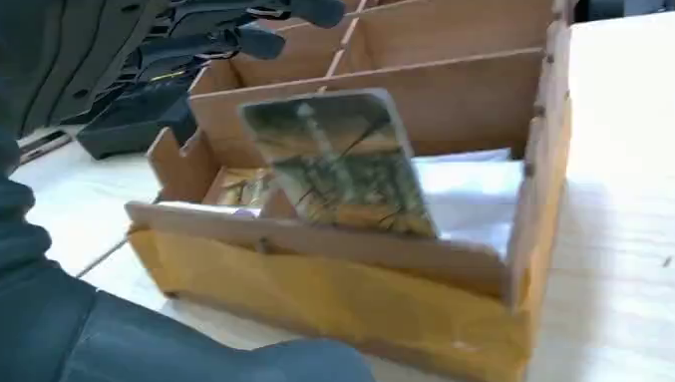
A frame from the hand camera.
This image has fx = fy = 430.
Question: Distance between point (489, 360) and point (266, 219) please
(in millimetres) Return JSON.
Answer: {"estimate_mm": 99}

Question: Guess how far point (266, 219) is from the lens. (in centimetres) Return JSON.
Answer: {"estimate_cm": 17.9}

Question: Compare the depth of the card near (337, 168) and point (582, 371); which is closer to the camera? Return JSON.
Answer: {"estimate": "card near (337, 168)"}

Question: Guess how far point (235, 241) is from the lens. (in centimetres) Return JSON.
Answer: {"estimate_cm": 19.6}

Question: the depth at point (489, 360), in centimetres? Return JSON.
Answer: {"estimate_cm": 15.8}

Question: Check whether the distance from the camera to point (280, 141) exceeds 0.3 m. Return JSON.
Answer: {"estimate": false}

